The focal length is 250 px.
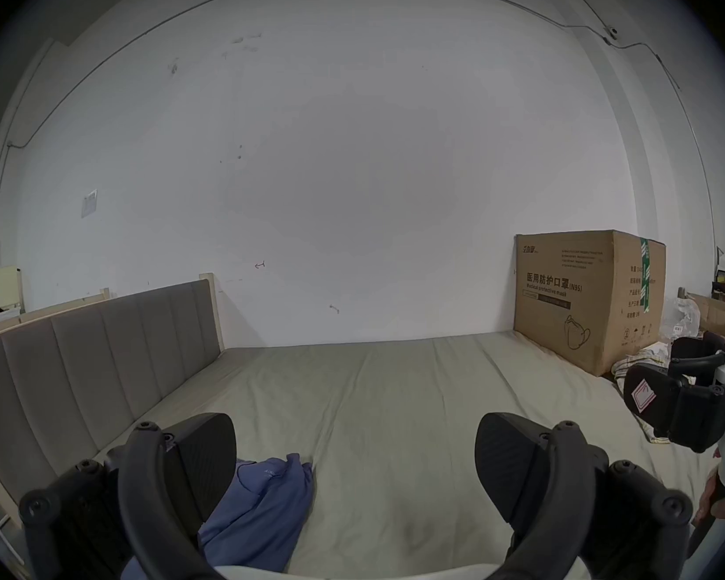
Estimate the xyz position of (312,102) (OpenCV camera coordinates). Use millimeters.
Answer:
(-235, -920, 984)

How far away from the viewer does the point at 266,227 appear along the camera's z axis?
3.471 feet

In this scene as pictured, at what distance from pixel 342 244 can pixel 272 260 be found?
0.325 metres

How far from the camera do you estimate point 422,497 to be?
12.33 inches

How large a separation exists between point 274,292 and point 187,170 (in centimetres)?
82.1

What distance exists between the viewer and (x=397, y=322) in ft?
3.720

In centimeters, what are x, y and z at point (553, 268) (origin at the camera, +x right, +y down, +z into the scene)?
(80.0, -10.1, 84.9)

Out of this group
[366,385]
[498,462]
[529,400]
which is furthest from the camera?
[366,385]

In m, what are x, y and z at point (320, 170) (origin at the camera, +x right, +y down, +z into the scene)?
(-0.182, -0.541, 1.035)

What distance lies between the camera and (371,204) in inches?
41.91

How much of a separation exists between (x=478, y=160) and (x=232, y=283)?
133.5cm

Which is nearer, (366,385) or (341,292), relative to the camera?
(366,385)

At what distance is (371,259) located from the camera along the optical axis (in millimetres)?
1095

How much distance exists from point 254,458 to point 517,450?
0.527 m

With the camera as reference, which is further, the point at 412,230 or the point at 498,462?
the point at 412,230

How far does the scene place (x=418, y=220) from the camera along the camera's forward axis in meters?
1.082

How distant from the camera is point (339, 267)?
3.588 ft

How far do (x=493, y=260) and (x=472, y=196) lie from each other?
325 millimetres

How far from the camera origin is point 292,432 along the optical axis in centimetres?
50.3

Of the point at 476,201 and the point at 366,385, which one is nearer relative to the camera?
the point at 366,385

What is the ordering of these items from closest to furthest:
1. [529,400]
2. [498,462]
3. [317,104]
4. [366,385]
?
[498,462]
[529,400]
[366,385]
[317,104]

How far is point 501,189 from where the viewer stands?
3.511 feet

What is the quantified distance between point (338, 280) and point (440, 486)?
2.928 feet
